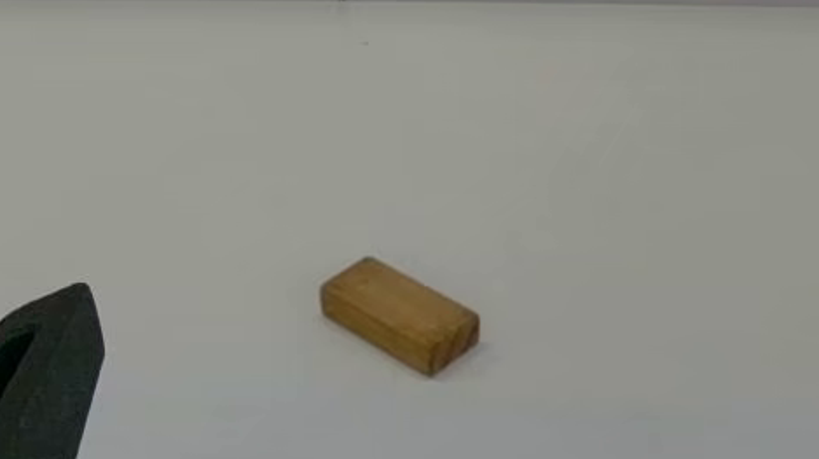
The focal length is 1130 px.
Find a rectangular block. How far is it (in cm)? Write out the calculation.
Location: (399, 315)
Opposite edges: (330, 278), (467, 354)
Apparent size = √((467 - 330)² + (354 - 278)²) = 157 px
Actual size ≈ 6.2 cm
Depth = focal length · actual size / apparent size = 1130 · 6.2 / 157 = 44.6 cm
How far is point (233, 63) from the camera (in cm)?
62.3
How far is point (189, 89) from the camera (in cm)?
60.0
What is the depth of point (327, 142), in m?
0.555
